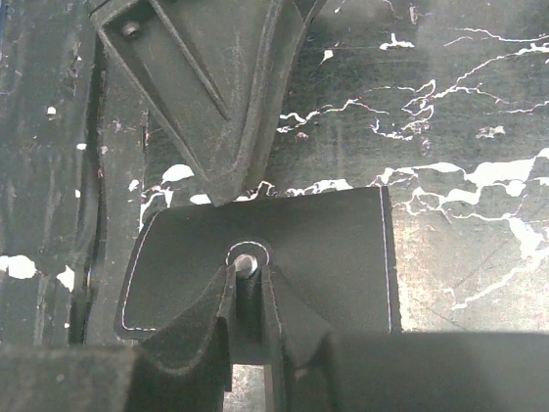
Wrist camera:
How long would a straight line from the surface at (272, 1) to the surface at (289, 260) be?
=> 88 mm
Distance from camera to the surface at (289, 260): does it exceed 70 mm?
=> yes
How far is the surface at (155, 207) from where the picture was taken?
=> 222 mm
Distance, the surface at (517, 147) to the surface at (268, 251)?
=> 137 mm
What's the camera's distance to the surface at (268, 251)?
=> 157 mm
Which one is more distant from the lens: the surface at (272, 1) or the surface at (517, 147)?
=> the surface at (517, 147)
